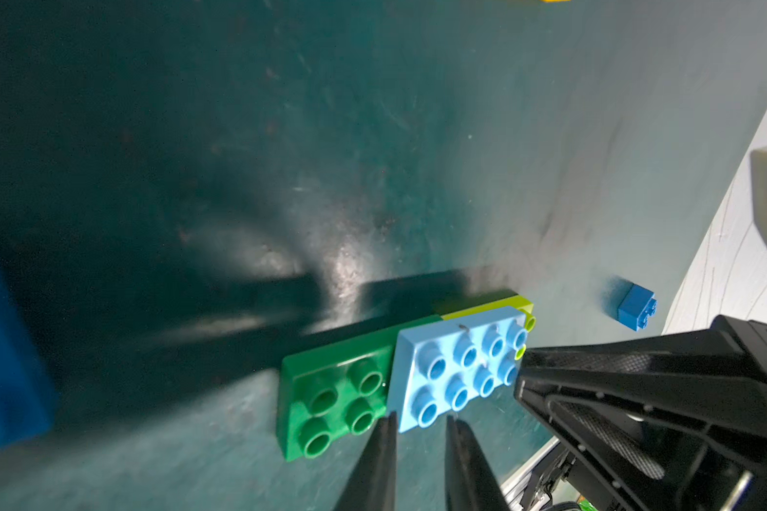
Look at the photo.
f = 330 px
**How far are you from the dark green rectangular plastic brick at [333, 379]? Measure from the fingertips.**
3.3 cm

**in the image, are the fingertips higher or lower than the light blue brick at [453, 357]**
lower

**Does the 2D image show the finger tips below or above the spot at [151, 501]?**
above

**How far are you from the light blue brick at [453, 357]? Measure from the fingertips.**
3.2 cm

